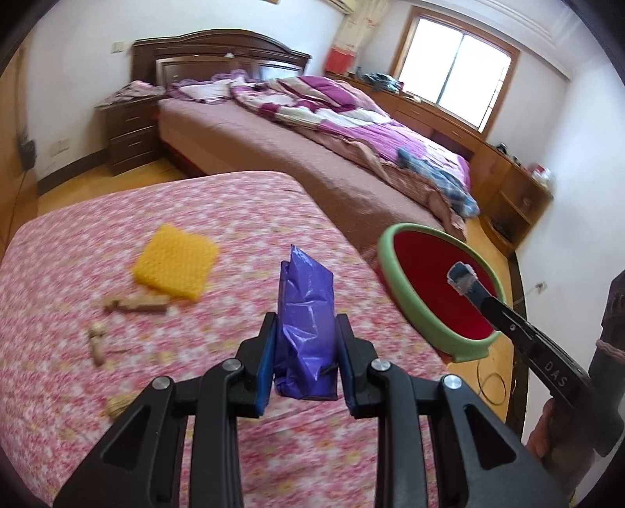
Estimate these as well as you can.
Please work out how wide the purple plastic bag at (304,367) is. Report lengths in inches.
1.0 in
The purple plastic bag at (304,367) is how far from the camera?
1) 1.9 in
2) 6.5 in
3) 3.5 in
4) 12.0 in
3
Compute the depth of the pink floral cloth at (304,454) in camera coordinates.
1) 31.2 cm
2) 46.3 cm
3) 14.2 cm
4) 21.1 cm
3
